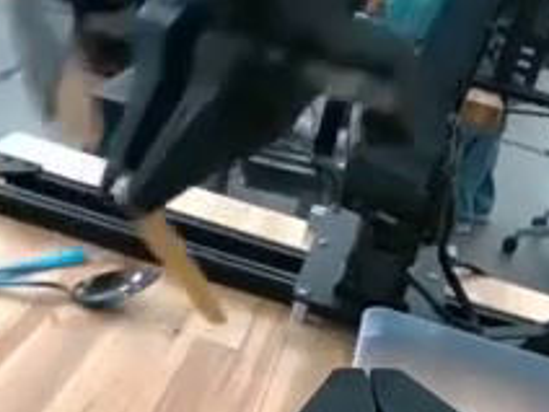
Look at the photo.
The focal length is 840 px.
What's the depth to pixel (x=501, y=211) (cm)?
353.2 centimeters
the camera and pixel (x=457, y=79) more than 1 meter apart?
No
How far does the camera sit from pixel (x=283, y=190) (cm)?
281.7 centimeters
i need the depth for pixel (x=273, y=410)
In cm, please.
56.6 centimeters
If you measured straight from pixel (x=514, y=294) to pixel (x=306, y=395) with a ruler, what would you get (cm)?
31.3 centimeters
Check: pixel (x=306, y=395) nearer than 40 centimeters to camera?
No
